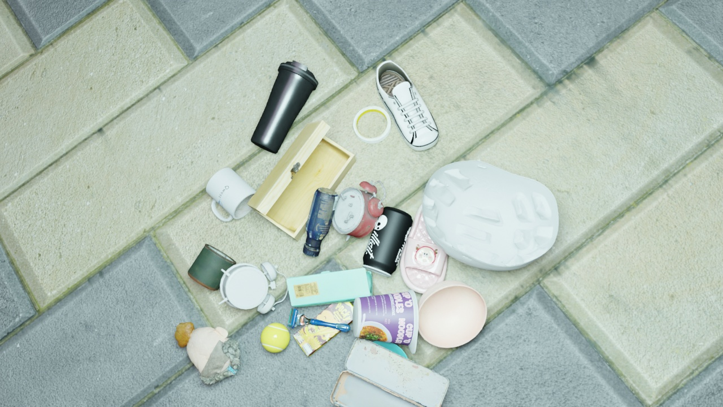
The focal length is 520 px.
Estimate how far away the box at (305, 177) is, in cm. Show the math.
Edges: (330, 127), (262, 216)
Real size across the line of sight ≈ 26.3 cm
Size in the image = √((330 − 262)² + (216 − 127)²) = 112 px
Distance = focal length × real size / size in the image = 520 × 26.3 / 112 = 122.1 cm
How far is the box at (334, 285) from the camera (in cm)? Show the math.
Edges: (287, 292), (372, 282)
Real size across the line of sight ≈ 18.9 cm
Size in the image = √((372 − 287)² + (292 − 282)²) = 86 px
Distance = focal length × real size / size in the image = 520 × 18.9 / 86 = 114.3 cm
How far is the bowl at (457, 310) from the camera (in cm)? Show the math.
Edges: (418, 314), (487, 314)
Real size across the line of sight ≈ 14.8 cm
Size in the image = 487 − 418 = 69 px
Distance = focal length × real size / size in the image = 520 × 14.8 / 69 = 111.5 cm
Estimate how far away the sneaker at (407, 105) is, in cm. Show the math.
Edges: (382, 62), (430, 148)
Real size across the line of sight ≈ 23.7 cm
Size in the image = √((430 − 382)² + (148 − 62)²) = 98 px
Distance = focal length × real size / size in the image = 520 × 23.7 / 98 = 125.8 cm
